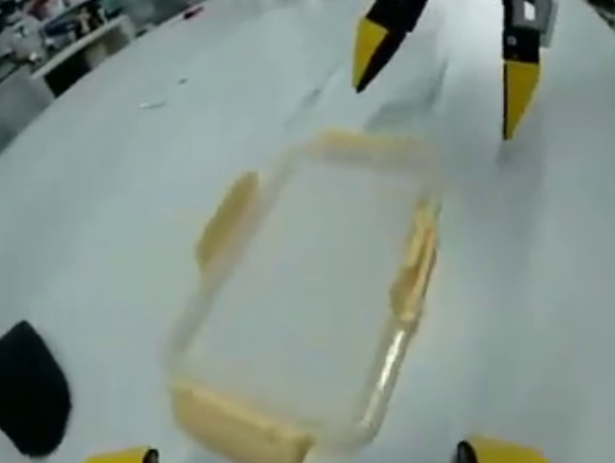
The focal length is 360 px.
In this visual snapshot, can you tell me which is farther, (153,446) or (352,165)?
(352,165)

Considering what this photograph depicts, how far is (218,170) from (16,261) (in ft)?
0.808

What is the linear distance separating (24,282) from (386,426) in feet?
1.076

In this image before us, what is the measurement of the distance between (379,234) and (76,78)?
11.795 feet

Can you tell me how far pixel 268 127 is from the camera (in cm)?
30.4

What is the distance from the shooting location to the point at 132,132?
0.390 metres

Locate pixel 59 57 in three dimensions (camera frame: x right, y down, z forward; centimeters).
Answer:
(-208.7, -157.9, 231.9)

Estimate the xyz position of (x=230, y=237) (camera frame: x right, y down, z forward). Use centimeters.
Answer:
(-4.3, 0.3, 20.3)

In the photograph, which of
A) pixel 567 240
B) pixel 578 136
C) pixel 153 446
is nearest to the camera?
pixel 153 446

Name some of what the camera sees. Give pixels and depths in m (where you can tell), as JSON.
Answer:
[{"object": "clear plastic food container", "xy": [309, 306]}, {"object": "round white table", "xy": [610, 314], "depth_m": 0.131}]

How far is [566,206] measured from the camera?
0.180 meters

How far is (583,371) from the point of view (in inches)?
4.69

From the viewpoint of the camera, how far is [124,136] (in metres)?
0.392

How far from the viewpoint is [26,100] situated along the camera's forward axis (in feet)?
2.513

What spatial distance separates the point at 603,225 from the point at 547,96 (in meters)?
0.157

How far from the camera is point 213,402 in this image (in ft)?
0.485

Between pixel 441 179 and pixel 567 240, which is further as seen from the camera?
pixel 441 179

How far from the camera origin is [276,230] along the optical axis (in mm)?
216
